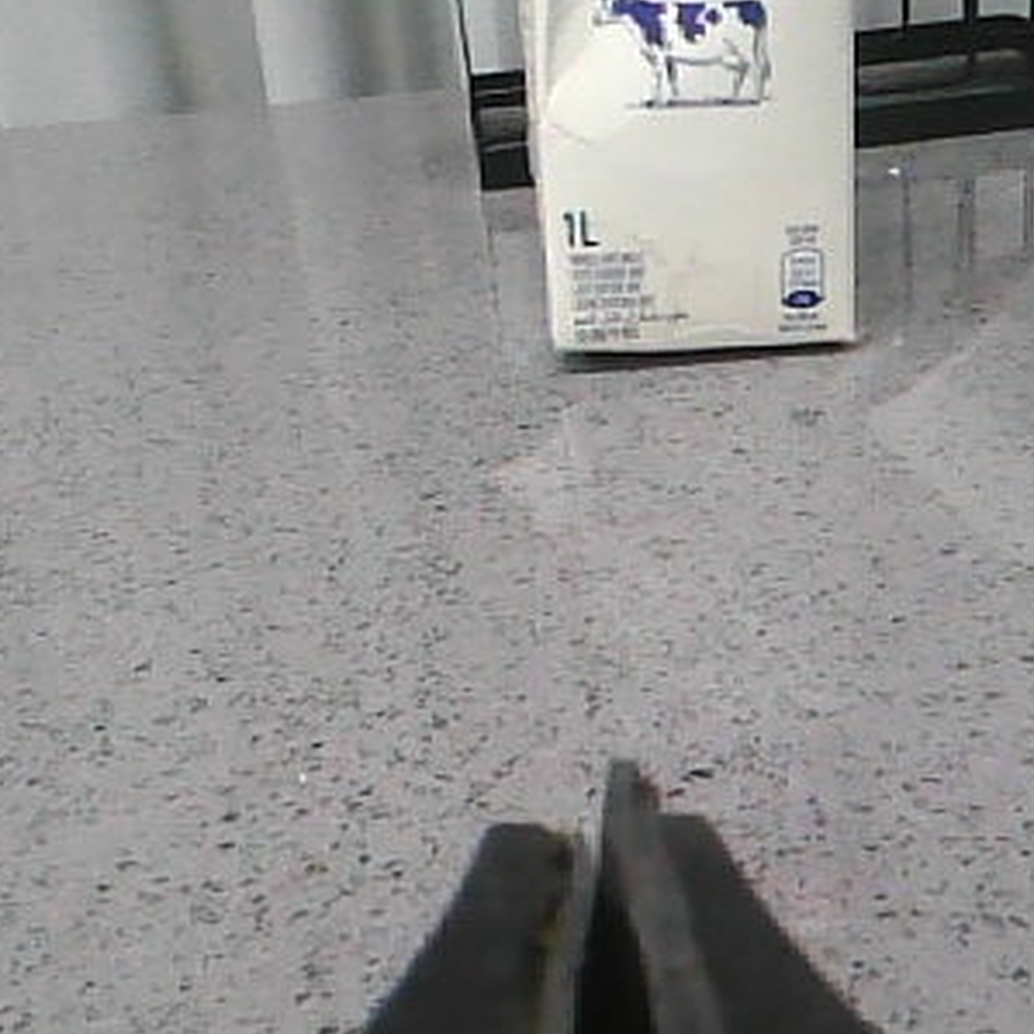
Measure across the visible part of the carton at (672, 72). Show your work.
Actual size ~ 7.4 cm
Edges: (527, 72), (852, 72)
Apparent size = 852 - 527 = 325 px
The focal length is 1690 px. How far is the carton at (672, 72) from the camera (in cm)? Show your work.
Distance = focal length * actual size / apparent size = 1690 * 7.4 / 325 = 38.5 cm
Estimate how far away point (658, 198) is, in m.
0.399
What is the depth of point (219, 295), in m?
0.510
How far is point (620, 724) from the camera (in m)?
0.276
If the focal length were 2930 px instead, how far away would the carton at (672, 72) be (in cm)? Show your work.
Distance = focal length * actual size / apparent size = 2930 * 7.4 / 325 = 66.7 cm
